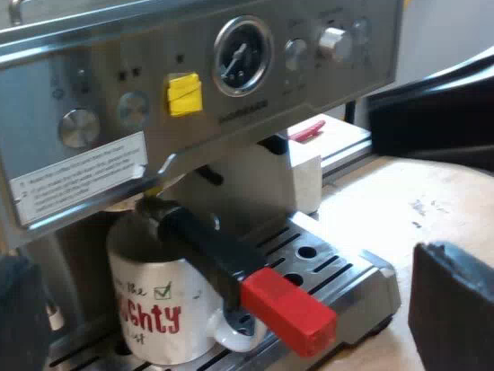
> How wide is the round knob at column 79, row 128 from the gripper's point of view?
Close to 1.9 centimetres.
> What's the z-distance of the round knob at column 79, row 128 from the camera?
It's 25.2 centimetres away.
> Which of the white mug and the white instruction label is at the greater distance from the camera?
The white mug sits farther back.
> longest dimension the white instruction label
close to 6.9 centimetres
